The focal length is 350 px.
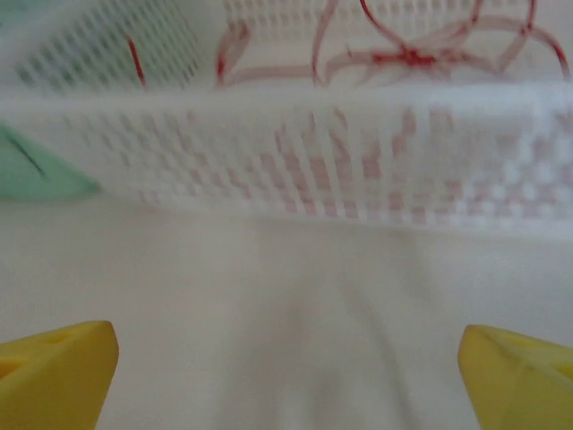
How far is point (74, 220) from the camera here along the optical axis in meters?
0.239

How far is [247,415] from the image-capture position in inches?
5.65

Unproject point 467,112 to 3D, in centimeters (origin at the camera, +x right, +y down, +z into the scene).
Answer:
(4.7, -2.6, 9.0)

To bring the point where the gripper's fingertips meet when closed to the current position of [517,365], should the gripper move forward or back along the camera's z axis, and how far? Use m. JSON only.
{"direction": "back", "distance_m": 0.021}

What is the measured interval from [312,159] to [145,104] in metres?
0.060

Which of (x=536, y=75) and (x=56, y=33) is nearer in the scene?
(x=56, y=33)

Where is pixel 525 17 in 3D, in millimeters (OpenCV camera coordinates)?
(179, -146, 258)

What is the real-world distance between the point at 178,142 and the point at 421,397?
137mm

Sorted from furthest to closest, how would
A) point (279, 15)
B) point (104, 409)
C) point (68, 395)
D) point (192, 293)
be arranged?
point (279, 15) → point (192, 293) → point (104, 409) → point (68, 395)

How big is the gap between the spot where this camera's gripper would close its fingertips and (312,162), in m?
0.067

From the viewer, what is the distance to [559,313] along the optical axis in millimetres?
147

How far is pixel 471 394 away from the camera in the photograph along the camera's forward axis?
9.1 centimetres

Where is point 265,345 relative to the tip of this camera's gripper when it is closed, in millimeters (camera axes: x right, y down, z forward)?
(-10, 26, 67)

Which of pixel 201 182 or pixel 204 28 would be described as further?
pixel 204 28

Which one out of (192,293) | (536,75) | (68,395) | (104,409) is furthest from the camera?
(536,75)

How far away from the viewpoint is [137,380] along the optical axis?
6.34 inches

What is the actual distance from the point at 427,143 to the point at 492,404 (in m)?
0.072

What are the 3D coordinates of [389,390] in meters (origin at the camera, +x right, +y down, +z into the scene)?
(0.042, 0.070, 0.140)

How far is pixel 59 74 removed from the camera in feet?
0.663

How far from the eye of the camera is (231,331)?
0.168 metres

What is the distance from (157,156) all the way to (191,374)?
0.326 ft

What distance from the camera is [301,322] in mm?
165

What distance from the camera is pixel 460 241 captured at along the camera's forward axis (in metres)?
0.177

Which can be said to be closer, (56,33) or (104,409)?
(104,409)

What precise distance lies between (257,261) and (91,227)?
12.1 cm

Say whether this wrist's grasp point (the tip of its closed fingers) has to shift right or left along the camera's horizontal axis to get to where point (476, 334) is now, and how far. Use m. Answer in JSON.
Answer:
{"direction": "right", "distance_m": 0.047}
